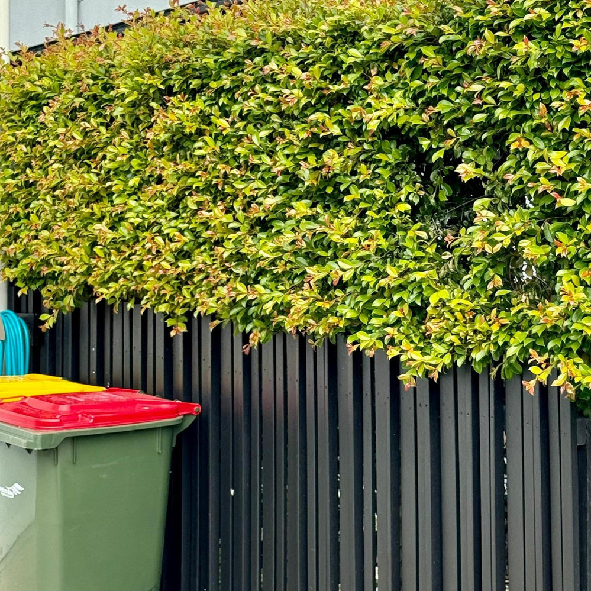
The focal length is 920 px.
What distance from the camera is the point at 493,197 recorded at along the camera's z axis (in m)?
3.38

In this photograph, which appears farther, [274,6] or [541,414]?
[274,6]

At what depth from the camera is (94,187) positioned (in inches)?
195

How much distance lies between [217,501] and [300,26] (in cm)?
224

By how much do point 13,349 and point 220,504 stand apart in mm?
1811

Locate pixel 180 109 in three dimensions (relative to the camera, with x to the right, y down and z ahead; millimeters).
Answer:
(-547, -886, 4419)

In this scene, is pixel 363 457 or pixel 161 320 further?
pixel 161 320

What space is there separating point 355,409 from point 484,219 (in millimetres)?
1019

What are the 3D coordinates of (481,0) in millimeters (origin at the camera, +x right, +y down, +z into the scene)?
(651, -1035, 3229)

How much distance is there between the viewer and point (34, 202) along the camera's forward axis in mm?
5512

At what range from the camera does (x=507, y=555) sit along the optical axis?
3372 mm

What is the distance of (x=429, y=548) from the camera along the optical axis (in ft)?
11.5

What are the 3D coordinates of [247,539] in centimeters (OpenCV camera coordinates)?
(-22, 114, 430)

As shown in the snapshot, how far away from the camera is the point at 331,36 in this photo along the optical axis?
372 centimetres

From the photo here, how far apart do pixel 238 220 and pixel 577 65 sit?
1.69 metres

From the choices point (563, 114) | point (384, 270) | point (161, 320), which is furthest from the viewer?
point (161, 320)

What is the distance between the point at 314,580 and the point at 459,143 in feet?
6.42

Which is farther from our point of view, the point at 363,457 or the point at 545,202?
the point at 363,457

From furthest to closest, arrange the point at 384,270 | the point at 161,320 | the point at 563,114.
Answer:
the point at 161,320 > the point at 384,270 > the point at 563,114

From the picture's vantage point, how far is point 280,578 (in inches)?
162

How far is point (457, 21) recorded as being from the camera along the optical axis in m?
3.34

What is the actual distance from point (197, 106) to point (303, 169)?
2.54 ft

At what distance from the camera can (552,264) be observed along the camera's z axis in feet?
10.5
